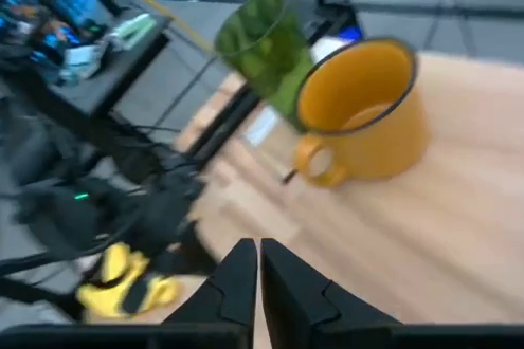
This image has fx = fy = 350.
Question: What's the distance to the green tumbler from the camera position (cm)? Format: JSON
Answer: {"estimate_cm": 34.7}

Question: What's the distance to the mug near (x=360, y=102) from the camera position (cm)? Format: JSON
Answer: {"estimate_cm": 36.3}

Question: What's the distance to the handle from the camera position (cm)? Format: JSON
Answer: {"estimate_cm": 35.3}

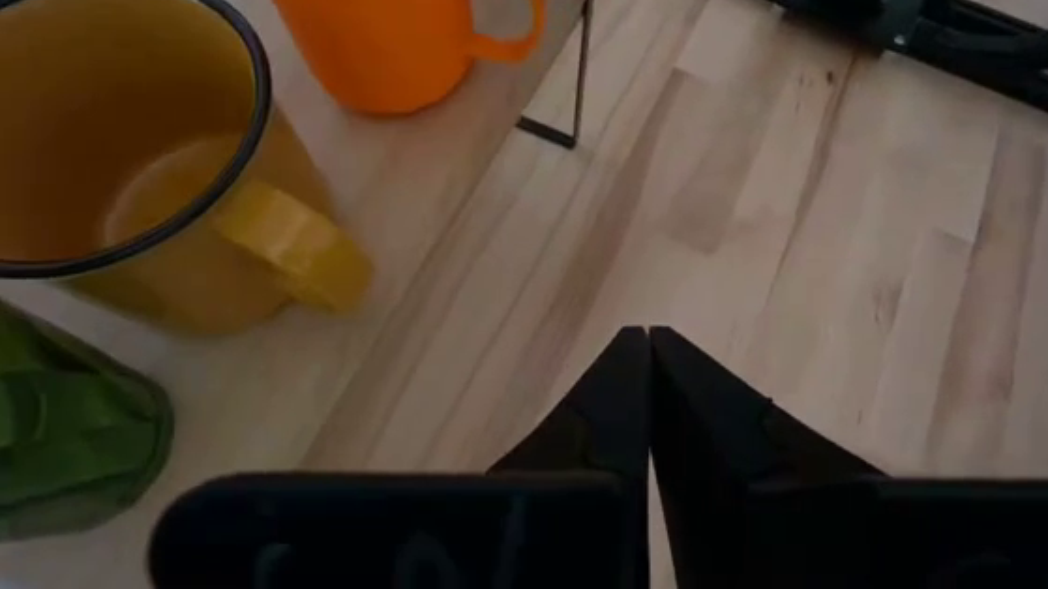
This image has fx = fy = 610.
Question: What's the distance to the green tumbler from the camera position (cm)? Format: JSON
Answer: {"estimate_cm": 18.9}

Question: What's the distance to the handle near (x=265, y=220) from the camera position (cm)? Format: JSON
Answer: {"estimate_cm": 19.2}

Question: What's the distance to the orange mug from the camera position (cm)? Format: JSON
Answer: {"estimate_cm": 25.5}

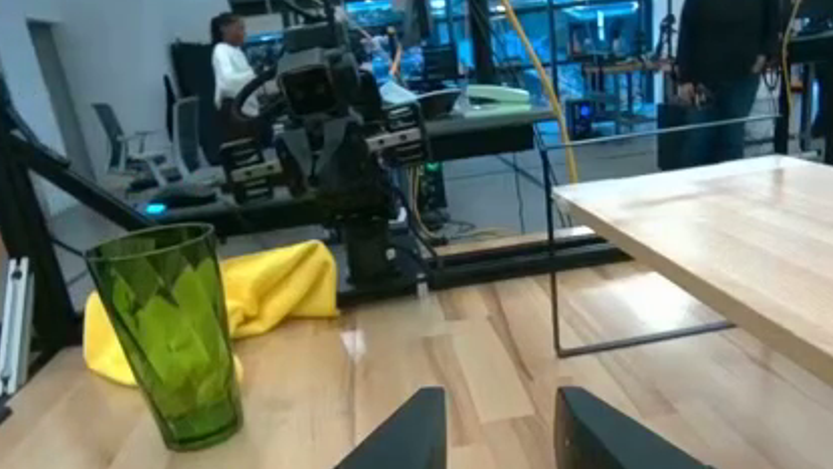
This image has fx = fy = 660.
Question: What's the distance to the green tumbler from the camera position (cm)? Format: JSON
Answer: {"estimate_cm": 44.5}

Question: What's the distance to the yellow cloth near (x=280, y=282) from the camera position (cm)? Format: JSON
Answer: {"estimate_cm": 70.9}

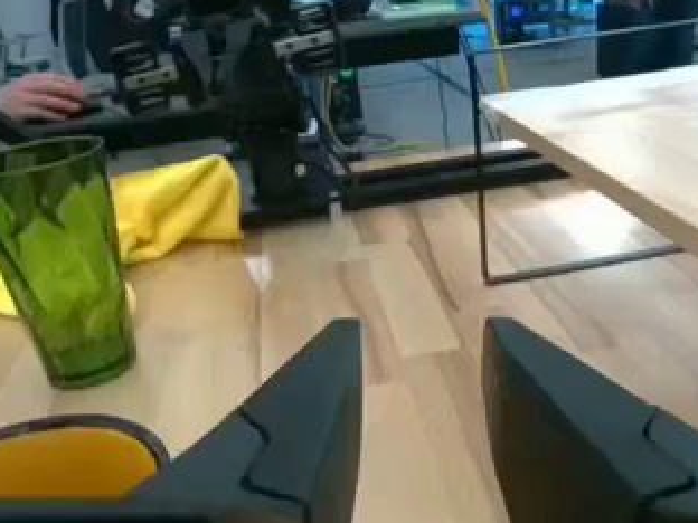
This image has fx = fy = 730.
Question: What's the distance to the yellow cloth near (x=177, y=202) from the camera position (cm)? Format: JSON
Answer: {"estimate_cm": 70.8}

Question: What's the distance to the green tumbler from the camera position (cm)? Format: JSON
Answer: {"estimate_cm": 44.5}

